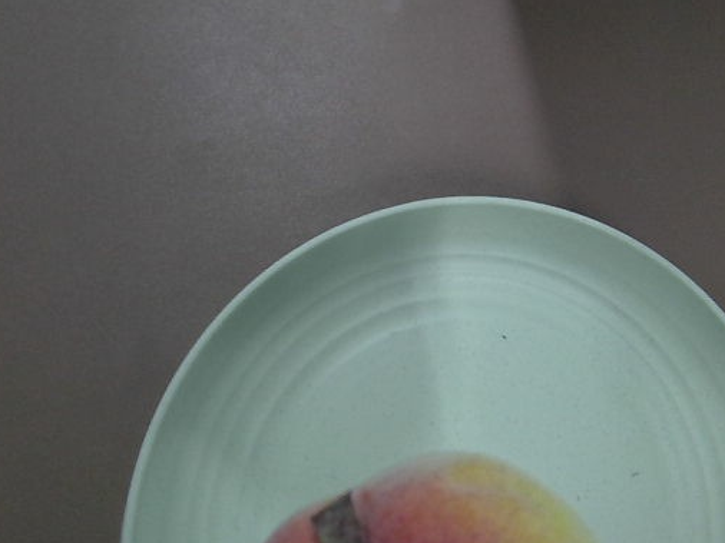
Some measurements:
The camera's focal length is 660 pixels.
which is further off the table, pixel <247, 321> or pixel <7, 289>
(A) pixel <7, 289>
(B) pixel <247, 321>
B
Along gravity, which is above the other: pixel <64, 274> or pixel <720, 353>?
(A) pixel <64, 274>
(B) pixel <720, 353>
B
